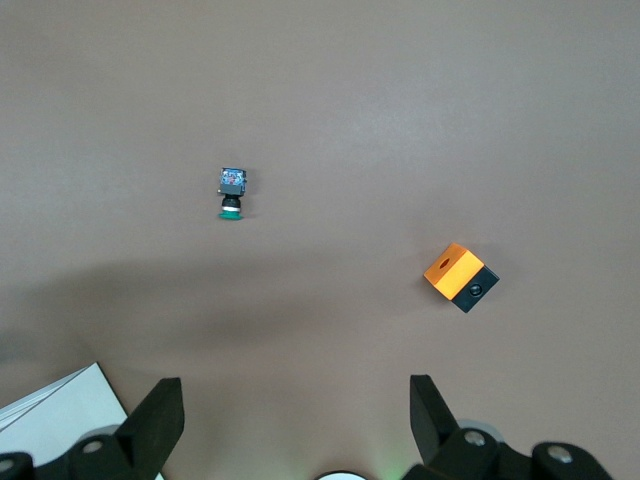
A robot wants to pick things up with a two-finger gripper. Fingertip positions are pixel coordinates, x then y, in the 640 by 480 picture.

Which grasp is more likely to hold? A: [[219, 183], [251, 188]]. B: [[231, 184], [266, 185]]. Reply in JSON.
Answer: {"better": "A", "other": "finger_hits_object"}

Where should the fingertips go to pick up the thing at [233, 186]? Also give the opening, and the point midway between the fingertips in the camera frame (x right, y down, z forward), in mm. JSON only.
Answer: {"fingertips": [[218, 192], [252, 194]], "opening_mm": 56, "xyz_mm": [-139, -76, 621]}

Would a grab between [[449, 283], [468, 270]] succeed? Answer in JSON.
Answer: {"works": false, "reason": "too_narrow"}

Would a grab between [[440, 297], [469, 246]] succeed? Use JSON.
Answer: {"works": true}

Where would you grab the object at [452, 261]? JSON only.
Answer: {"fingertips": [[441, 299], [482, 256]]}

